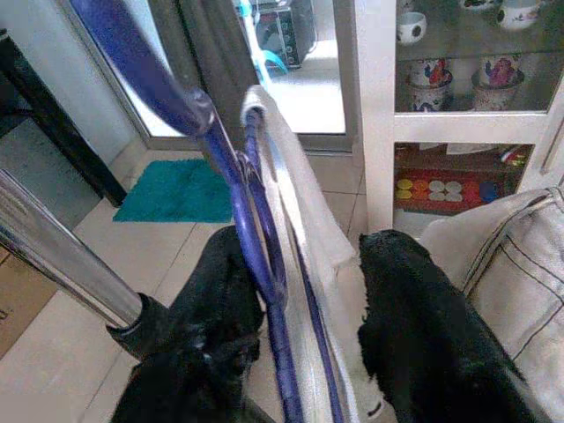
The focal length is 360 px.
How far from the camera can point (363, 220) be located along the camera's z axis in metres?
1.126

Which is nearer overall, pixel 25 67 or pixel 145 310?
pixel 145 310

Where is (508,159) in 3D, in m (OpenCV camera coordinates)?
(0.468, -0.104, 0.731)

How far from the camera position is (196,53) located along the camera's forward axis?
948 millimetres

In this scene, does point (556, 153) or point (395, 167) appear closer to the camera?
point (556, 153)

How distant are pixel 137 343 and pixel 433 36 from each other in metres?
0.672

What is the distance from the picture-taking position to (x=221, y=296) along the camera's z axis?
64mm

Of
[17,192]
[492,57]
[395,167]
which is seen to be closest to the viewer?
[17,192]

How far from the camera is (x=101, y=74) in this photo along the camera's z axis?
1392 mm

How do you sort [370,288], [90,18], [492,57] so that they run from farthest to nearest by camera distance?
[492,57] → [370,288] → [90,18]

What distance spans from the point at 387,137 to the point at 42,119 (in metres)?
1.143

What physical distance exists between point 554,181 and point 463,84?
25.6 centimetres

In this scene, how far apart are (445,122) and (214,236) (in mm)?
682

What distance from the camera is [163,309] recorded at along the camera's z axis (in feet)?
0.701

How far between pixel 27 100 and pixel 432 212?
1280 millimetres

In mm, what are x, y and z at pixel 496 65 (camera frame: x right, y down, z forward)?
(367, -247, 607)

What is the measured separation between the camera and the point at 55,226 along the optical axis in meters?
0.146

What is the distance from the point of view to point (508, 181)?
0.867 m

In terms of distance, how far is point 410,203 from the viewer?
3.252 ft

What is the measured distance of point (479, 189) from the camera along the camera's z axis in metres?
0.954

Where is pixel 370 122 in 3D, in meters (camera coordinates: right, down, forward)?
(0.173, -0.170, 0.698)

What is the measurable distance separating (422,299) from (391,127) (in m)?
0.682
